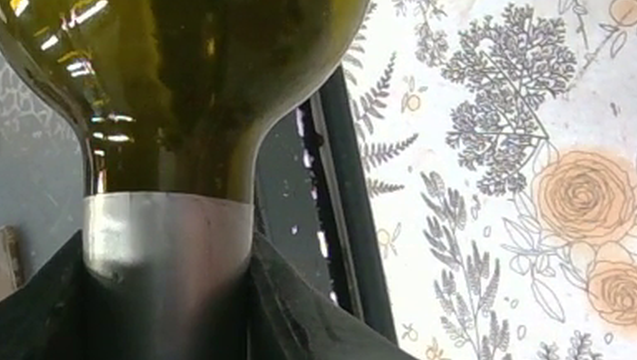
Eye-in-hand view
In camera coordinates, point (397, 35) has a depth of fifteen inches.
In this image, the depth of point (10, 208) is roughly twenty-six inches.
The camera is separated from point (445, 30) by fourteen inches.
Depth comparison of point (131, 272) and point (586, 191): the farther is point (586, 191).
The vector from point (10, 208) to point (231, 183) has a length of twenty-four inches.
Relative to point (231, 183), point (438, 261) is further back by ten inches.
